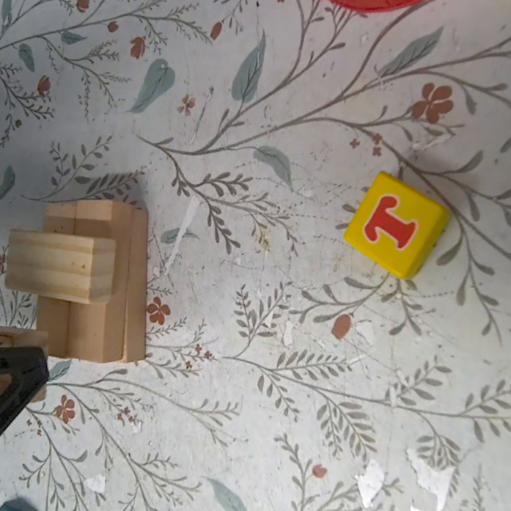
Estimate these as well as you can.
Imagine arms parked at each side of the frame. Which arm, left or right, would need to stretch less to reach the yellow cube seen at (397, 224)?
right
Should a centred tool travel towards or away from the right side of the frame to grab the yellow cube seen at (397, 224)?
towards
